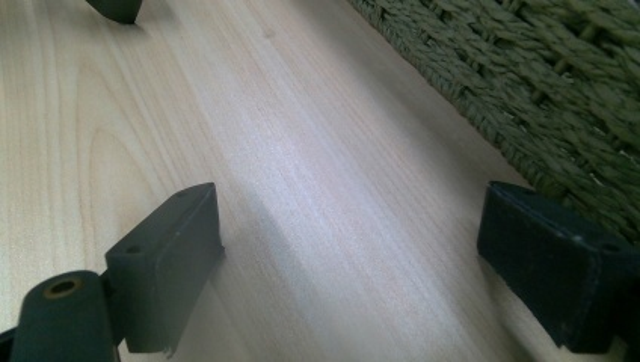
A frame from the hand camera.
Is the point at column 203, row 326 more in the foreground than the point at column 323, row 171? yes
How far apart, point to point, are the point at column 147, row 157 and the point at column 370, row 103 in centimetres? Digits only. 8.6
The point at column 267, row 219: more than 7 centimetres from the lens or not? yes
How far is the point at column 370, row 103 from where the picture was taken in centimetres? Digits only. 12.9
Looking from the camera, how much further away is the point at column 147, row 157 than the point at column 458, row 297 in centimetres? Digits only. 2.6
